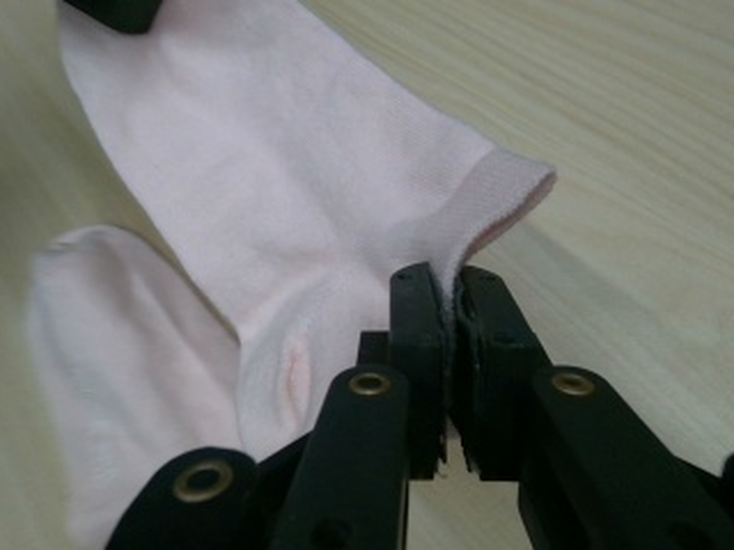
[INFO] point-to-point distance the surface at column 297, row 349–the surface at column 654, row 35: 21.1 centimetres
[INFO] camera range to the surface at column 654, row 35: 21.6 centimetres
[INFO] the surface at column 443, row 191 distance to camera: 11.3 centimetres
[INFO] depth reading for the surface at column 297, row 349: 14.2 centimetres
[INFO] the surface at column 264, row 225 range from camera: 16.5 centimetres
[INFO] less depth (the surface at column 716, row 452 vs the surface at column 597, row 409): The surface at column 597, row 409
